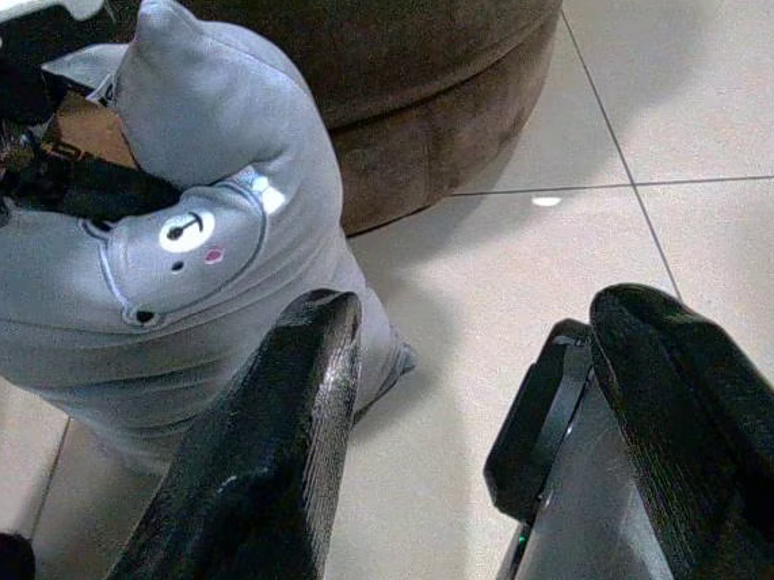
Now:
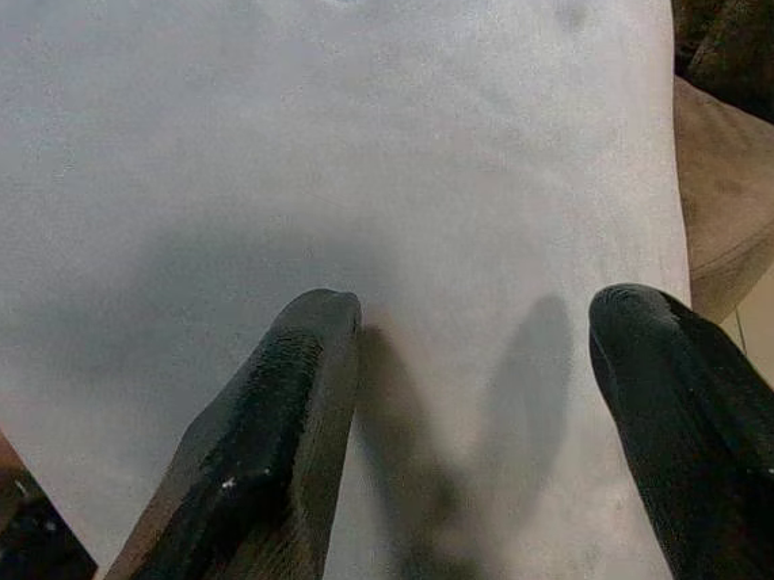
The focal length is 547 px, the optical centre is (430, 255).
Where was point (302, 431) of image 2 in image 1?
on the gripper
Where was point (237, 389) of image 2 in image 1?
on the gripper
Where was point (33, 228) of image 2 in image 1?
out of view
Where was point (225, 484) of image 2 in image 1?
on the gripper
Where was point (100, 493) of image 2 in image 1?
out of view
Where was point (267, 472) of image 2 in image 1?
on the gripper
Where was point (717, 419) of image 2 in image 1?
on the gripper
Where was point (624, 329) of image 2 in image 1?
on the gripper
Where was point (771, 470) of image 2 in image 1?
on the gripper
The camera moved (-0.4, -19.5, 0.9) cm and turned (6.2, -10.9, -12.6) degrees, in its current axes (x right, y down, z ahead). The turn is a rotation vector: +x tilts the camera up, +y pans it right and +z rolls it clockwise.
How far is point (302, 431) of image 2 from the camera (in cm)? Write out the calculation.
Match in image 1: it moves with the camera, so can't triangulate
Depth by eye ~ 6.5 cm
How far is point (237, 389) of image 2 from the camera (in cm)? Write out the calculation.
Match in image 1: it moves with the camera, so can't triangulate
Depth by eye ~ 6.9 cm
